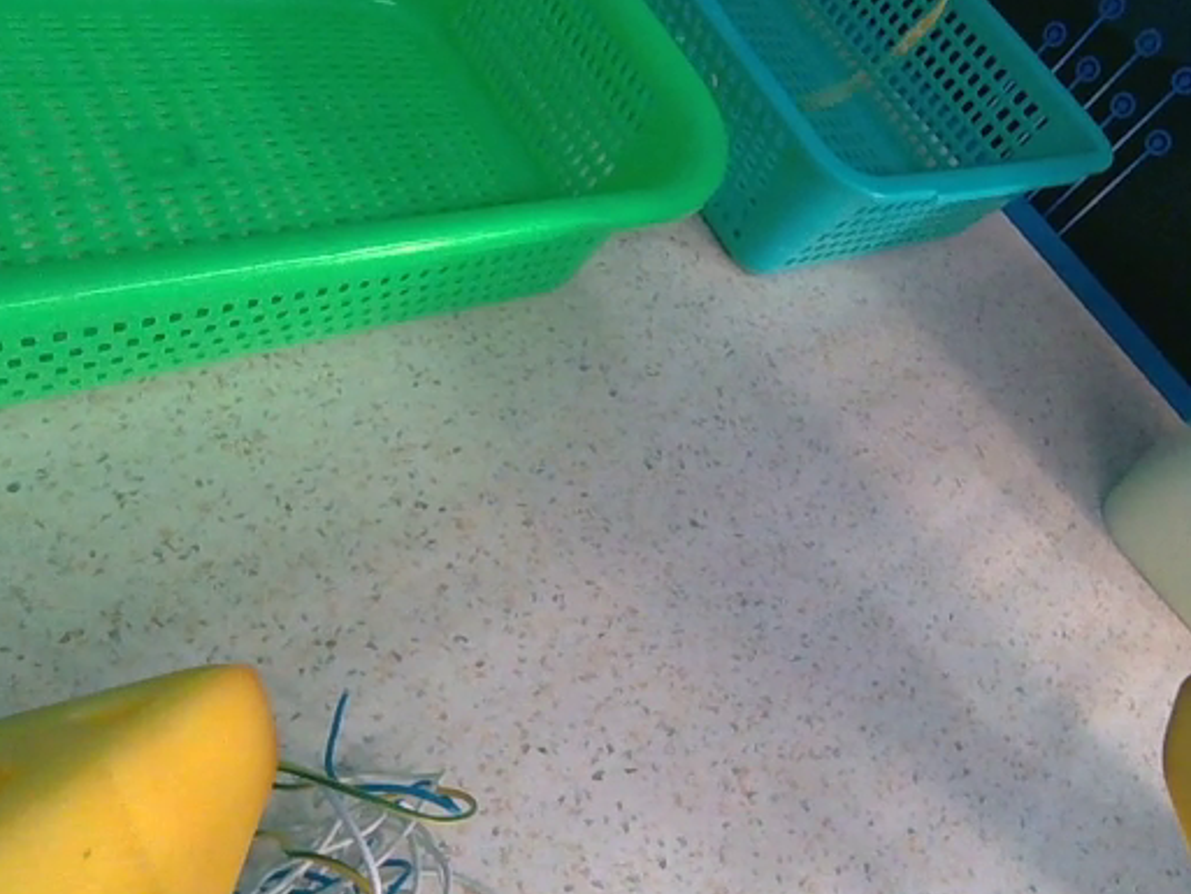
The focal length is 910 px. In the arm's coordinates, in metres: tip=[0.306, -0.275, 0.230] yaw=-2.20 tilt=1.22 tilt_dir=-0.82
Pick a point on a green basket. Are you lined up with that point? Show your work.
Green basket: pixel (298, 87)
Spot straight below the gripper: below the picture
Offset right in the picture ~ -0.112 m
Offset up in the picture ~ 0.329 m
Picture right, in the arm's axes = (cos(yaw), sin(yaw)) = (cos(-2.20), sin(-2.20)) = (-0.589, -0.808)
Picture up, in the arm's axes = (-sin(yaw), cos(yaw)) = (0.808, -0.589)
Move = offset right * picture right + offset up * picture up = -0.112 * (-0.589, -0.808) + 0.329 * (0.808, -0.589) = (0.332, -0.103) m
Goal = tip + move = (0.306, -0.275) + (0.332, -0.103) = (0.638, -0.378) m
Length of the move = sqrt(0.332**2 + (-0.103)**2) = 0.348 m
Lined up (within 0.02 m)? 0.348 >= 0.02, so no
